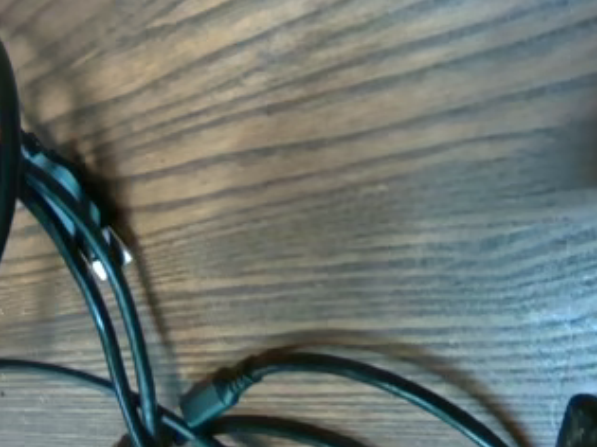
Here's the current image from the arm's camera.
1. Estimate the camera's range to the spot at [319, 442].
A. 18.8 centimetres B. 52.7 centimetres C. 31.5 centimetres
A
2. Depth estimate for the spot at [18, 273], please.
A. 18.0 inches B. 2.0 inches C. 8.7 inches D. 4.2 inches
C
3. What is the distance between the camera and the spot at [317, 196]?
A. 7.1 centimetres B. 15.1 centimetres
B
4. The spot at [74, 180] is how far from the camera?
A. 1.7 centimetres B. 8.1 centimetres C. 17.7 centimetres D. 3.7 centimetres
C
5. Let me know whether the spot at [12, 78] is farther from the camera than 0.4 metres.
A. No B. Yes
A
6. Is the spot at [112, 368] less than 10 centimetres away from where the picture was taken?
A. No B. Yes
A
